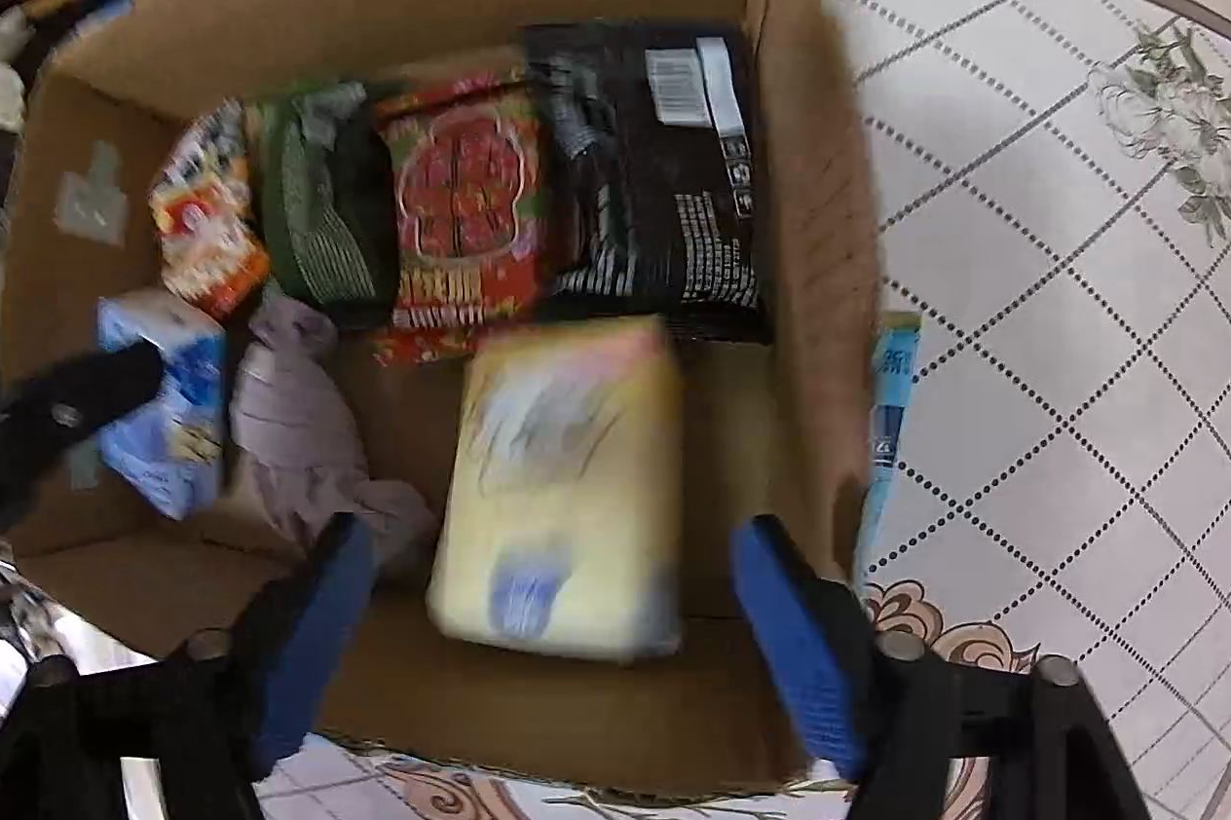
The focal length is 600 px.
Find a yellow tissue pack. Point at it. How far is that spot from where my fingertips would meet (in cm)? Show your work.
Where the fingertips would meet: at (554, 530), depth ≈ 12.9 cm
Yellow tissue pack: at (567, 484), depth ≈ 17.4 cm
Ahead = object depth - fingertip depth = 17.4 - 12.9 = 4.5 cm
Right of the fingertips ≈ 0.4 cm
Down from the fingertips ≈ -0.1 cm
Total distance = √(ahead² + right² + down²) = √(4.5² + 0.4² + (-0.1)²) = 4.5 cm
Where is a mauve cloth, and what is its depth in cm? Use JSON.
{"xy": [294, 426], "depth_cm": 21.4}
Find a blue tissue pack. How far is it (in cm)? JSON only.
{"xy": [167, 416], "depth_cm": 22.9}
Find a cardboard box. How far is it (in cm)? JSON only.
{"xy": [810, 192], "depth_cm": 13.9}
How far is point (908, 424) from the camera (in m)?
0.197
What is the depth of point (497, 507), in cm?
17.9
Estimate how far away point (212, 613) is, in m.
0.185
